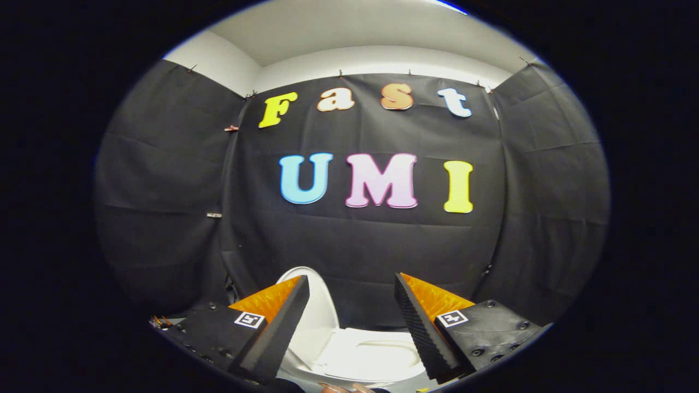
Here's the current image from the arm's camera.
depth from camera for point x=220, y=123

862 mm

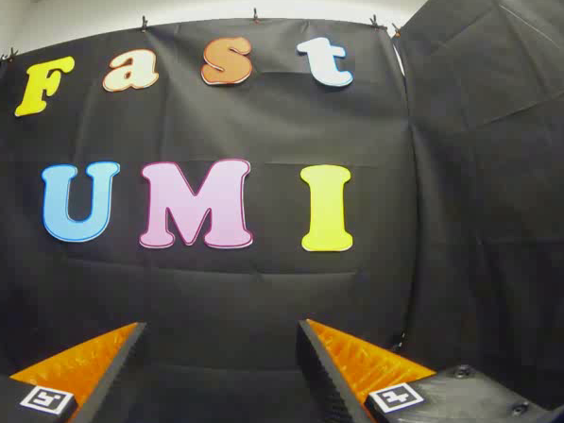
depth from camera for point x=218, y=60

983 mm

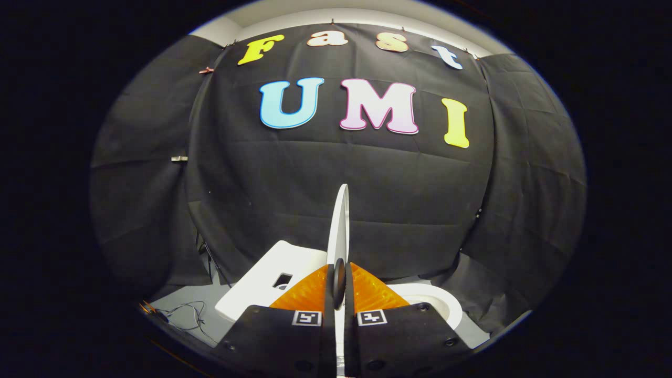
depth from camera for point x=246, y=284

320 mm

